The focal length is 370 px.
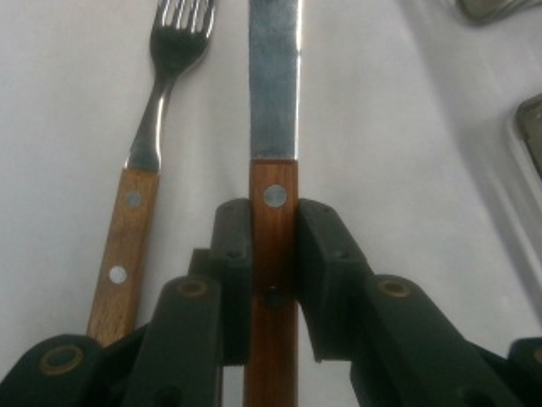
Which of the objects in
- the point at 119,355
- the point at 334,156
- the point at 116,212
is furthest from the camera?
the point at 334,156

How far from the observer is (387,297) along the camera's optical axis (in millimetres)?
67

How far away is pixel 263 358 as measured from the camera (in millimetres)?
86

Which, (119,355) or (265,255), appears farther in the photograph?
(265,255)

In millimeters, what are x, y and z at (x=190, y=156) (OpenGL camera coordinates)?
(-32, 19, -146)

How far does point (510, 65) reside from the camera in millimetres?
168

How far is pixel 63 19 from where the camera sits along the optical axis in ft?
0.474

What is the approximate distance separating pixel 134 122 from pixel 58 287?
2.78 inches

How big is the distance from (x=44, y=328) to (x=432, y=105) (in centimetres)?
18.0

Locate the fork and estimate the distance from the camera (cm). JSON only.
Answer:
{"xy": [136, 211], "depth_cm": 12.5}

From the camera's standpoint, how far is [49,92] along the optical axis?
0.141 m

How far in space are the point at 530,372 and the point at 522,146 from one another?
135mm

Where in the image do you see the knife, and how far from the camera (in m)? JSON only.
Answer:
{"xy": [273, 211], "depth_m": 0.085}

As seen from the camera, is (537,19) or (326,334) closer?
(326,334)

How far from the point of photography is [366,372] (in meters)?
0.068

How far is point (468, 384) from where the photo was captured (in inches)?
1.91

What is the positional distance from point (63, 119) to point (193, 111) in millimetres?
52

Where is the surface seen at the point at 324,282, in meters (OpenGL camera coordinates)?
(0.010, -0.015, -0.071)

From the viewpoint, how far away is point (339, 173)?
0.503 ft
